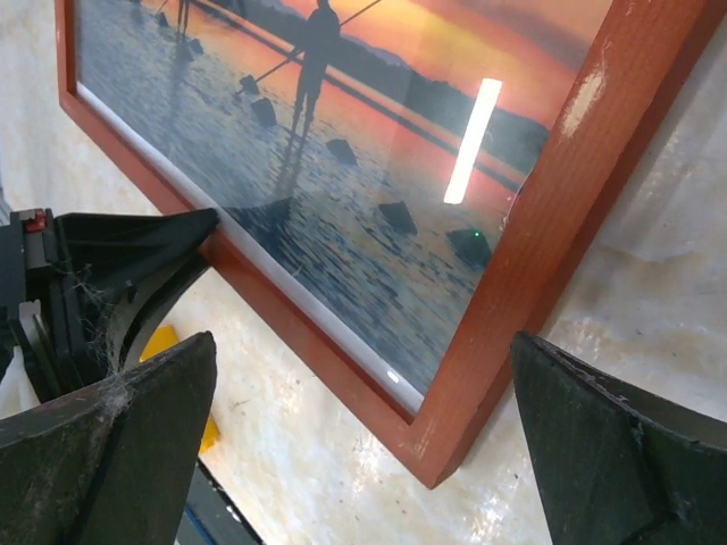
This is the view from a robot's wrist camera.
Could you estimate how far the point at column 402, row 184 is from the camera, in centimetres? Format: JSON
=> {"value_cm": 20.1}
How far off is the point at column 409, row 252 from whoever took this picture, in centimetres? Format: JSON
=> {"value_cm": 20.6}
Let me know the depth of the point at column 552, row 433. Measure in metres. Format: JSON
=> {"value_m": 0.115}
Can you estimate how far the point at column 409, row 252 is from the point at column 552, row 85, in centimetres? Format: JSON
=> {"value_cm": 8.4}
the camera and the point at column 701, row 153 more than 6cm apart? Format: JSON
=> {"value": true}
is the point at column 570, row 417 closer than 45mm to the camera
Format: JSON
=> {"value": false}
